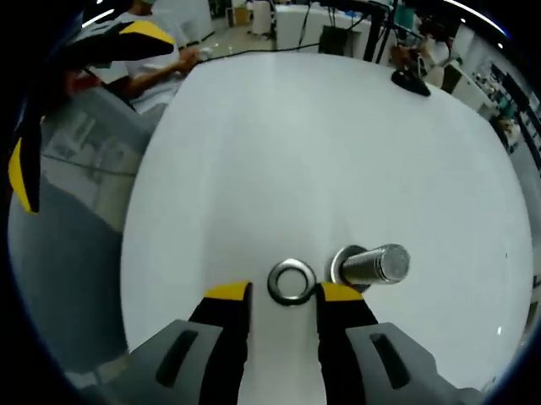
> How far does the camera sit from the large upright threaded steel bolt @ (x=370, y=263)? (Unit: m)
0.07 metres or so.
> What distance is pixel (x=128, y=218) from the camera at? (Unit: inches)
About 6 inches from the camera.
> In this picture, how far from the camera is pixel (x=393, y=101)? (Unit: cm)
About 21 centimetres.
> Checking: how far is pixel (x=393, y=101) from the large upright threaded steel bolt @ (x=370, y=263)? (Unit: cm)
Best guess: 28 centimetres.
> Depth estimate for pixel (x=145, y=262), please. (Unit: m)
0.13 metres or so.
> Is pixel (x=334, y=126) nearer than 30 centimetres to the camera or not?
yes
